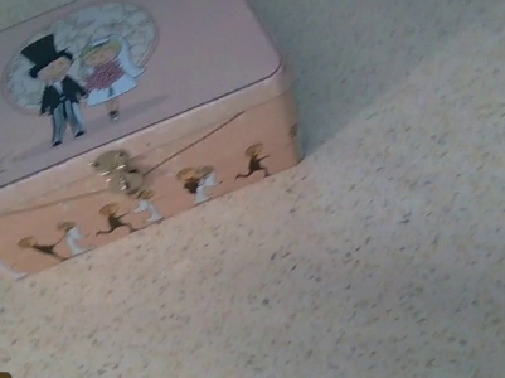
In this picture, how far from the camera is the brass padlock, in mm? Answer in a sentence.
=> The brass padlock appears at a camera distance of 297 mm.
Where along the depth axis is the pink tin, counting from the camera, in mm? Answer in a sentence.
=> From the lens, the pink tin is about 304 mm away.
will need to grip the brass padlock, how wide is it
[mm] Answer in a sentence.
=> The brass padlock is approximately 21 mm in width.
